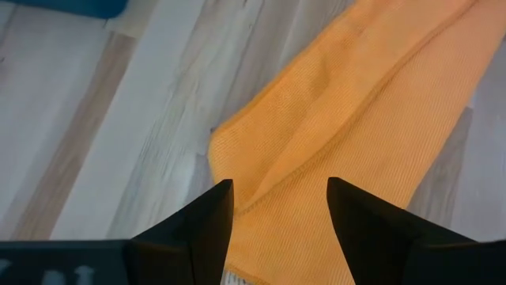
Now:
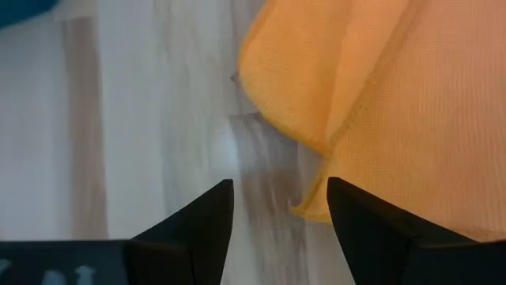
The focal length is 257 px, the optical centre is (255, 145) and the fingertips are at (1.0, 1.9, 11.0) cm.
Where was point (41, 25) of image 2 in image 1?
[93, 26]
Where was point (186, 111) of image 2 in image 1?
[169, 137]
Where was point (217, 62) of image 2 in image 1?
[205, 114]
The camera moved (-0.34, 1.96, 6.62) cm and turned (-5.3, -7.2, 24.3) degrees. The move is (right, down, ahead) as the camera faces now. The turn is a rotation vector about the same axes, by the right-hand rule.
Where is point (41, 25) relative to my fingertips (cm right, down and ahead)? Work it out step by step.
Match in image 1: (93, 26)
Lens distortion: small
With the camera's turn undone = (93, 26) rotated by (5.3, 7.2, -24.3) degrees = (93, 76)
Disparity in x = 93 - 41 = 52 px
Pixels from centre = 93 - 255 = -162 px
Depth = (focal length × move right - pixels from centre × move ahead) / disparity = (257 × (-0.34) - (-162) × 6.62) / 52 = (-87.38 - (-1072.44)) / 52 = 985.06 / 52 = 18.9 cm
Right of the camera ≈ -15.9 cm
Down from the camera ≈ -8.9 cm
Offset = (right, down, depth) - fingertips = (-15.9, -8.9, 18.9) - (1.0, 1.9, 11.0) = (-16.9, -10.8, 7.9) cm
Between the fingers? no
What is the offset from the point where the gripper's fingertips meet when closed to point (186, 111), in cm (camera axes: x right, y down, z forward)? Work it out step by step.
Match in image 1: (169, 137)
Lens distortion: small
With the camera's turn undone = (169, 137) rotated by (5.3, 7.2, -24.3) degrees = (202, 143)
Disparity in y = 143 - 111 = 32 px
Pixels from centre = 143 - 145 = -2 px
Depth = (focal length × move down - pixels from centre × move ahead) / disparity = (257 × 1.96 - (-2) × 6.62) / 32 = (503.72 - (-13.24)) / 32 = 516.96 / 32 = 16.2 cm
Right of the camera = (x - centre x) × depth / focal length = (186 - 255) × 16.2 / 257 = -4.3 cm
Down from the camera = (y - centre y) × depth / focal length = (111 - 145) × 16.2 / 257 = -2.1 cm
Offset = (right, down, depth) - fingertips = (-4.3, -2.1, 16.2) - (1.0, 1.9, 11.0) = (-5.3, -4.0, 5.2) cm
Between the fingers? no
